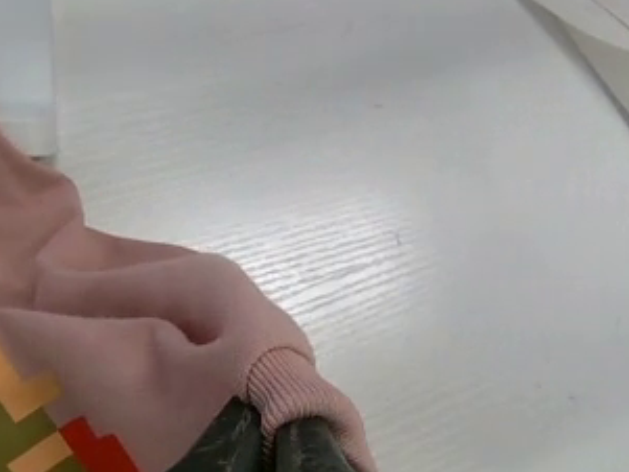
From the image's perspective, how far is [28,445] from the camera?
196mm

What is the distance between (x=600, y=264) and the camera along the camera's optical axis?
37.3 centimetres

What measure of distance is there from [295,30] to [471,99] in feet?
0.289

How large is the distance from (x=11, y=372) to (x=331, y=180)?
18.3 centimetres

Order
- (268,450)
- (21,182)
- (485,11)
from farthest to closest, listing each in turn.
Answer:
(485,11)
(21,182)
(268,450)

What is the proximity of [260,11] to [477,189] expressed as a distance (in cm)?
12.7

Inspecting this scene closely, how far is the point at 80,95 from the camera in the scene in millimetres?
341

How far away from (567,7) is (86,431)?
33.7 cm

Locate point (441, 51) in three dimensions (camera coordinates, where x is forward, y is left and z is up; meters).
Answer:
(0.402, -0.061, 0.087)

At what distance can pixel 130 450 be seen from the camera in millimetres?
179

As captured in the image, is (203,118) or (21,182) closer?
(21,182)

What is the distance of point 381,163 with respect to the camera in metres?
0.366

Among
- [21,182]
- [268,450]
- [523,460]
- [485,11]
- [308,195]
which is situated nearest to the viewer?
[268,450]

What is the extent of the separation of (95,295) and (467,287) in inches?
6.79

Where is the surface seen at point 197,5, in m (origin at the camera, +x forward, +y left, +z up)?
(0.377, 0.052, 0.102)

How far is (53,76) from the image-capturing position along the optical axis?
323mm

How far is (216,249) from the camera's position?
1.071 ft

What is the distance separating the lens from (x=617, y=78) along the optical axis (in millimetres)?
414

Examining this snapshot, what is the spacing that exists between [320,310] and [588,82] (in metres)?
0.193

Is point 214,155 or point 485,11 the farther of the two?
point 485,11

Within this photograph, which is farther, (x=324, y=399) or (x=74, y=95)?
(x=74, y=95)

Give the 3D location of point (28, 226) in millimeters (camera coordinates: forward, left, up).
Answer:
(285, 100, 3)

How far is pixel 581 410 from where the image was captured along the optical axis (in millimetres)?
338
